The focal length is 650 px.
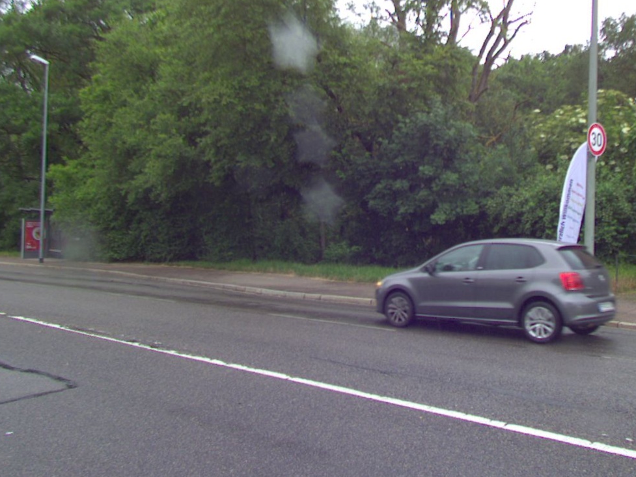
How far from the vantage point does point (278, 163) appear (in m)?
24.1

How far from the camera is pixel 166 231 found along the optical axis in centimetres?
3067

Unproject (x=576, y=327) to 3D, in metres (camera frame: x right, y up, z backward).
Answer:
(3.41, -1.14, -8.31)

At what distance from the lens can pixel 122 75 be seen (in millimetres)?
30964

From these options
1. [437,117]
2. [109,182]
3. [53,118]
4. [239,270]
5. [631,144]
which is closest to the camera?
[631,144]

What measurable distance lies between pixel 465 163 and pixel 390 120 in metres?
2.81

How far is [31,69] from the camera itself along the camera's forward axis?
53.4m

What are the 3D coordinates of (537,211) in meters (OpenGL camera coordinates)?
(6.12, 0.73, -17.58)

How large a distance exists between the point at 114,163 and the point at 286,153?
13.9 m

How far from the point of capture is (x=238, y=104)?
1949 cm

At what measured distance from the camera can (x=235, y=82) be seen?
780 inches

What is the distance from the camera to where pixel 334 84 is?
2004cm

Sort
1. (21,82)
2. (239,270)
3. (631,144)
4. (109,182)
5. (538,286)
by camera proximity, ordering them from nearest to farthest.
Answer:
(538,286)
(631,144)
(239,270)
(109,182)
(21,82)

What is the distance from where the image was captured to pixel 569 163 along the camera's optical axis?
1893 cm

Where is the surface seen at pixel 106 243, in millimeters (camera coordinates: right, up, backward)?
(-10589, -215, -34008)

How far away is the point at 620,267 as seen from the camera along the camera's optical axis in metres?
8.04

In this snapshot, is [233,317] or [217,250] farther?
[217,250]

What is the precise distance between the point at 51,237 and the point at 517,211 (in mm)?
33938

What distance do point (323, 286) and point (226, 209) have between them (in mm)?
11433

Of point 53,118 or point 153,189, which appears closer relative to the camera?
point 153,189

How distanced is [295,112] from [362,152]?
2.48m

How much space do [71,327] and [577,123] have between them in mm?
15536

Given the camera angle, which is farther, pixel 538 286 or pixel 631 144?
pixel 631 144
